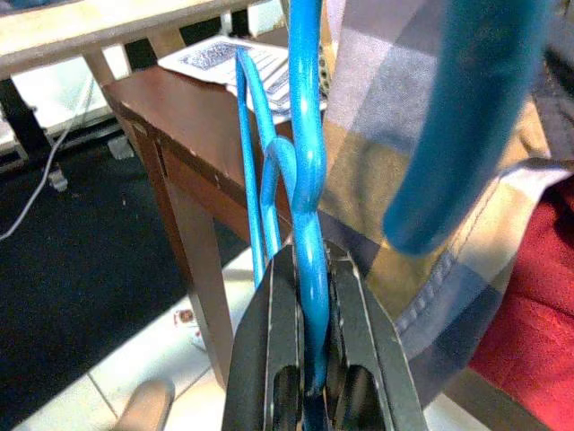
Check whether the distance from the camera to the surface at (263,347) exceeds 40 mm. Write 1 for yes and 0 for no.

1

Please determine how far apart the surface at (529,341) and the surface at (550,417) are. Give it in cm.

2.7 cm

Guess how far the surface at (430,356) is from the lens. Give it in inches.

5.7 in

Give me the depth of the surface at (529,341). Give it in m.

0.140 m

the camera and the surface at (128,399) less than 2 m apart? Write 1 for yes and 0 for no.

1

